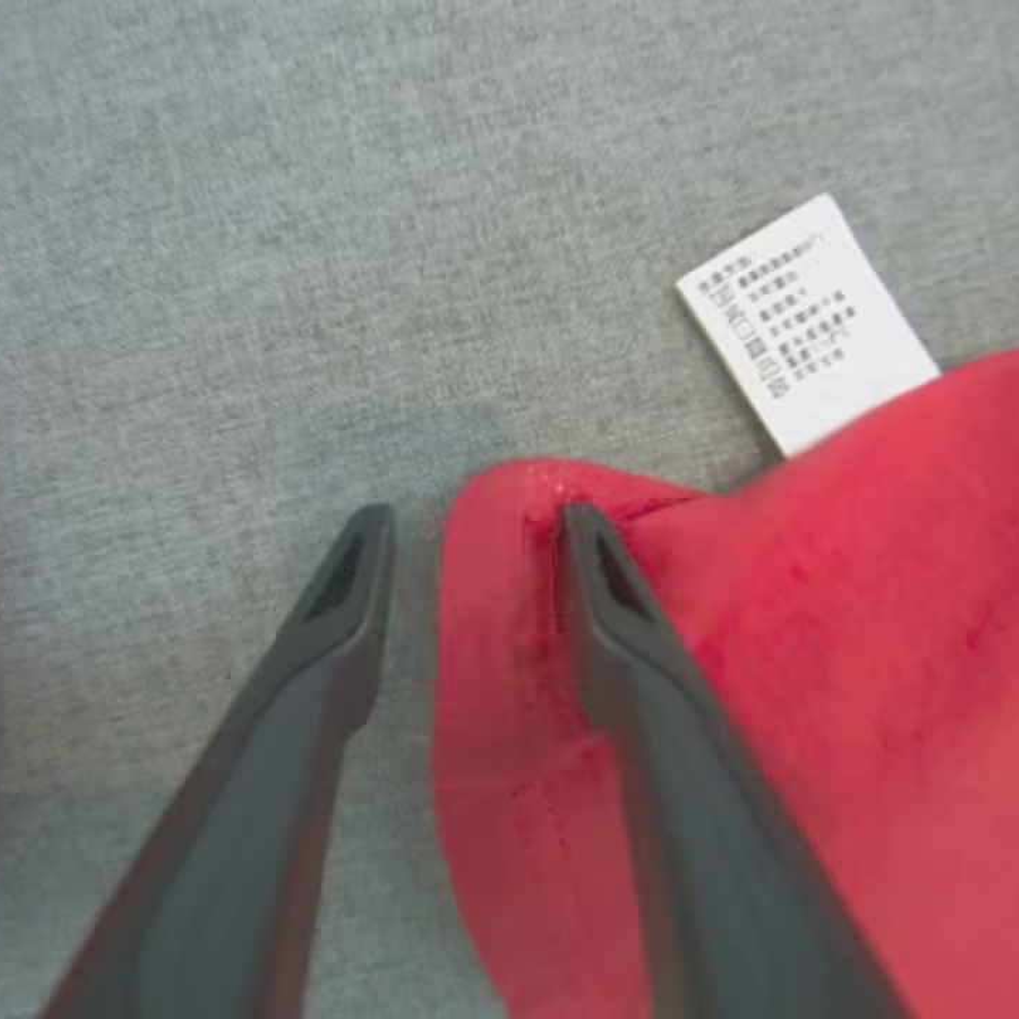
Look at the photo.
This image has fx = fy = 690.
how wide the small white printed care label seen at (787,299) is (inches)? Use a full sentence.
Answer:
The small white printed care label seen at (787,299) has a width of 1.1 inches.
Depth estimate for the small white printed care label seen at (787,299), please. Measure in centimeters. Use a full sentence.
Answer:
In camera coordinates, the small white printed care label seen at (787,299) has a depth of 10.5 centimeters.
